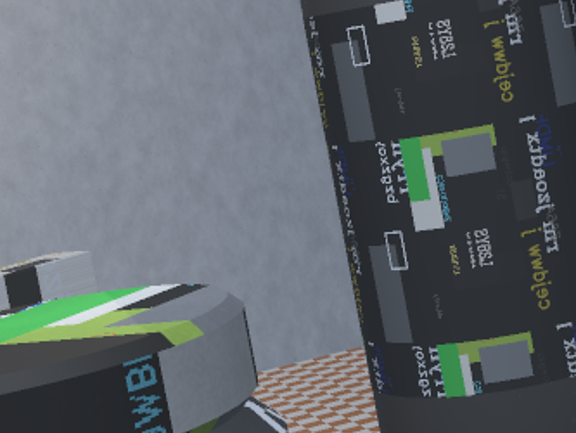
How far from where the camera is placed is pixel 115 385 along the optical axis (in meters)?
0.219

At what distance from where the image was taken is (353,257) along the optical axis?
52.5 centimetres

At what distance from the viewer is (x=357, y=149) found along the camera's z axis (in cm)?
50.8

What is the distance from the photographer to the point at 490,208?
49.1 cm

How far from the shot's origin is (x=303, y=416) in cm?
69.8
